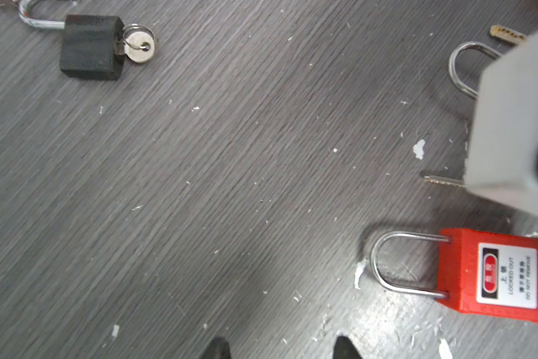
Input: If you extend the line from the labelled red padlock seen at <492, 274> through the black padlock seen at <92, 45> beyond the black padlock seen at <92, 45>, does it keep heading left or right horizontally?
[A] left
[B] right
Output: [A] left
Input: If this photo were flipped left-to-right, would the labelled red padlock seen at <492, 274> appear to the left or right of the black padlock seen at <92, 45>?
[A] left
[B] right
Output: [A] left
